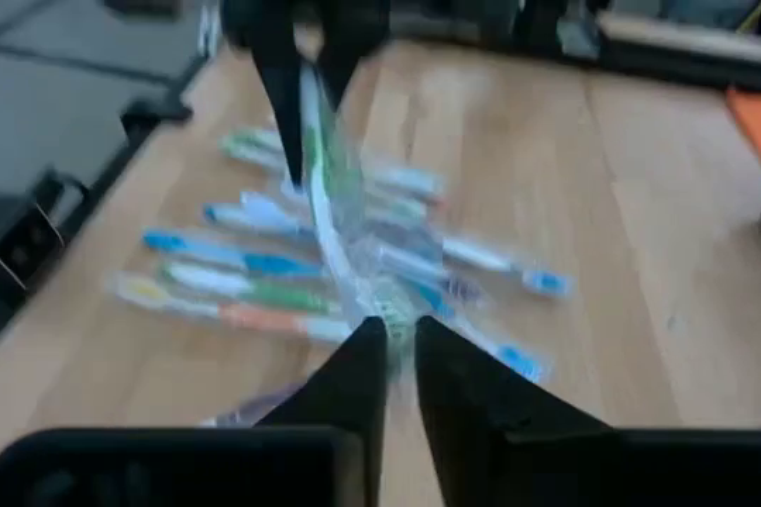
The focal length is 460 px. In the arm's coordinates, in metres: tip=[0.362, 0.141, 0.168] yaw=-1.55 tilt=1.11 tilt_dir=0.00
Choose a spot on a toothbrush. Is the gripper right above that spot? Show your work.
Toothbrush: pixel (206, 280)
Spot straight below the gripper: below the picture
Error right in the picture ≈ -0.102 m
Error up in the picture ≈ 0.133 m
Picture right, in the arm's axes = (cos(yaw), sin(yaw)) = (cos(-1.55), sin(-1.55)) = (0.021, -1.000)
Picture up, in the arm's axes = (-sin(yaw), cos(yaw)) = (1.000, 0.021)
Move = error right * picture right + error up * picture up = -0.102 * (0.021, -1.000) + 0.133 * (1.000, 0.021) = (0.131, 0.105) m
Goal = tip + move = (0.362, 0.141) + (0.131, 0.105) = (0.493, 0.246) m
Distance to move = sqrt(0.131^2 + 0.105^2) = 0.168 m
Lined up (within 0.02 m)? 0.168 >= 0.02, so no
